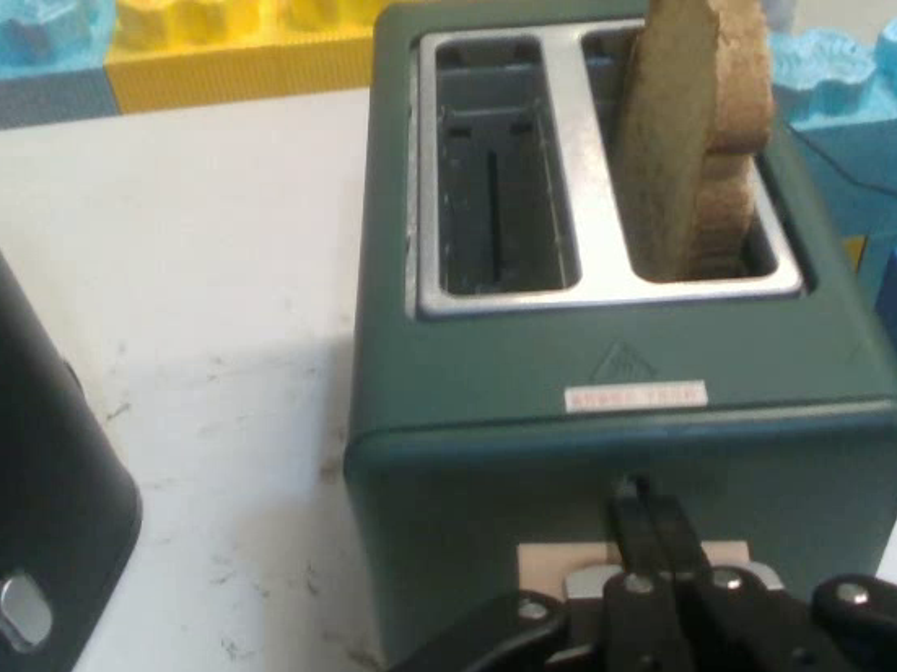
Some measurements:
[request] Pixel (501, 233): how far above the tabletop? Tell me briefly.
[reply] Measured up from the tabletop, pixel (501, 233) is at 8.4cm.
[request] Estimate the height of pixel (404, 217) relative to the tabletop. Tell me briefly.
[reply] Relative to the tabletop, the height of pixel (404, 217) is 15.8cm.
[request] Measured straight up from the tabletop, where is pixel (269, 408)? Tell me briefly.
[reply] Measured up from the tabletop, pixel (269, 408) is at 0.0cm.
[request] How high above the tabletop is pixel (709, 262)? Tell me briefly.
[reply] Measured up from the tabletop, pixel (709, 262) is at 14.9cm.
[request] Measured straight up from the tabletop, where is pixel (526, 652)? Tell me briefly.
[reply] Relative to the tabletop, the height of pixel (526, 652) is 19.6cm.
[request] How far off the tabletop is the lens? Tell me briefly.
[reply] The camera is 31.4cm above the tabletop.
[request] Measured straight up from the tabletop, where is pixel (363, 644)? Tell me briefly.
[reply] Measured up from the tabletop, pixel (363, 644) is at 0.0cm.
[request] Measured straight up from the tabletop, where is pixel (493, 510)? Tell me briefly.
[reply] Pixel (493, 510) is 13.8cm above the tabletop.
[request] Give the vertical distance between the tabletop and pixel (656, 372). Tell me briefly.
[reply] Relative to the tabletop, the height of pixel (656, 372) is 15.9cm.
